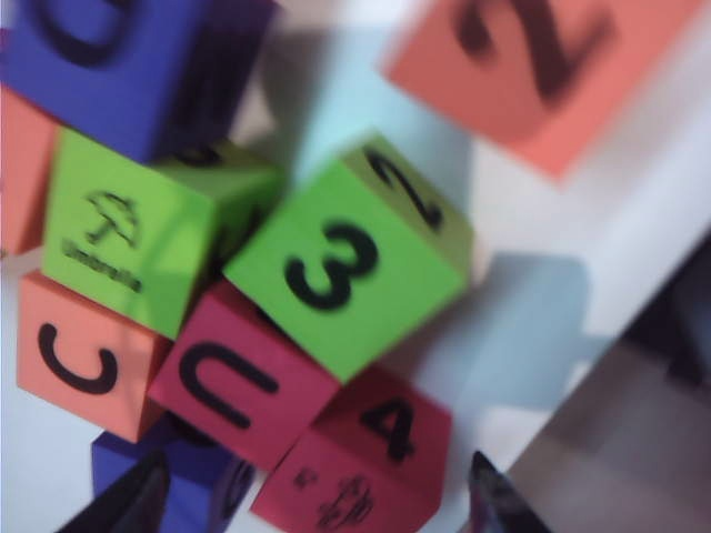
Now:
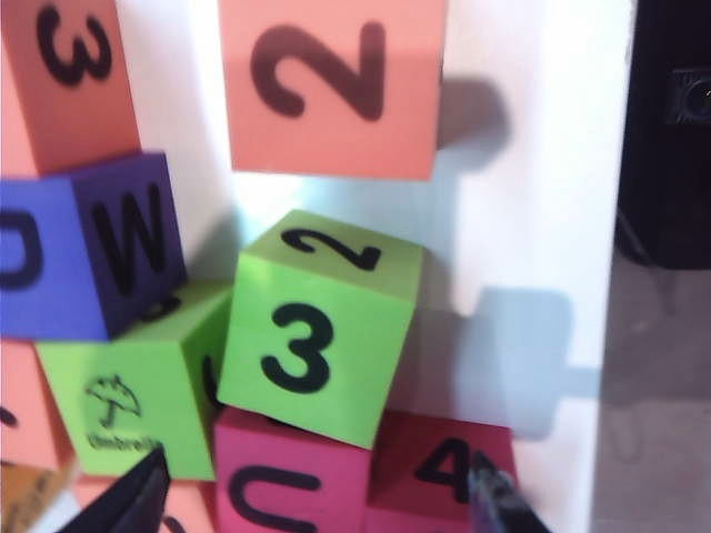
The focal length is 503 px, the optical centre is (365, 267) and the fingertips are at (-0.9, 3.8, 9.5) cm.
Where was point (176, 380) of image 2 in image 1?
[190, 234]
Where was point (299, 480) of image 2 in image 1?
[259, 378]
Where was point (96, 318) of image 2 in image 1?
[141, 134]
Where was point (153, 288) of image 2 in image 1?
[200, 133]
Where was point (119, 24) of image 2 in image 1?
out of view
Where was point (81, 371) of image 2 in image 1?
[95, 178]
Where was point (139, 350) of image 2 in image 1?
[170, 188]
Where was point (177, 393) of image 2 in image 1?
[184, 247]
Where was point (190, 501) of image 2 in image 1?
[139, 347]
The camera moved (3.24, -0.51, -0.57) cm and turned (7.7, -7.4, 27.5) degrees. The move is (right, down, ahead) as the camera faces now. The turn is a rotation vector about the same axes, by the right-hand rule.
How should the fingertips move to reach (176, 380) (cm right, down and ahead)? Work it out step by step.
Match in image 1: (190, 234)
Lens distortion: small
Corrected for the turn = (190, 234) rotated by (-7.7, 7.4, -27.5) degrees = (277, 367)
Disparity in x = 277 - 176 = 101 px
Pixels from centre = 277 - 365 = -88 px
Depth = (focal length * move right - pixels from centre * move ahead) / disparity = (503 * 3.24 - (-88) * (-0.57)) / 101 = (1629.72 - 50.16) / 101 = 1579.56 / 101 = 15.6 cm
Right of the camera = (x - centre x) * depth / focal length = (176 - 365) * 15.6 / 503 = -5.9 cm
Down from the camera = (y - centre y) * depth / focal length = (380 - 267) * 15.6 / 503 = 3.5 cm
From the fingertips = (right, down, depth) - fingertips = (-5.9, 3.5, 15.6) - (-0.9, 3.8, 9.5) = (-5.0, -0.3, 6.1) cm
Between the fingers? no
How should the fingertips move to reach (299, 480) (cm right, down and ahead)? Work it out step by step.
Match in image 1: (259, 378)
Lens distortion: small
Corrected for the turn = (259, 378) rotated by (-7.7, 7.4, -27.5) degrees = (401, 470)
Disparity in x = 401 - 299 = 102 px
Pixels from centre = 401 - 365 = 36 px
Depth = (focal length * move right - pixels from centre * move ahead) / disparity = (503 * 3.24 - 36 * (-0.57)) / 102 = (1629.72 - (-20.52)) / 102 = 1650.24 / 102 = 16.2 cm
Right of the camera = (x - centre x) * depth / focal length = (299 - 365) * 16.2 / 503 = -2.1 cm
Down from the camera = (y - centre y) * depth / focal length = (480 - 267) * 16.2 / 503 = 6.9 cm
From the fingertips = (right, down, depth) - fingertips = (-2.1, 6.9, 16.2) - (-0.9, 3.8, 9.5) = (-1.2, 3.1, 6.7) cm
Between the fingers? no
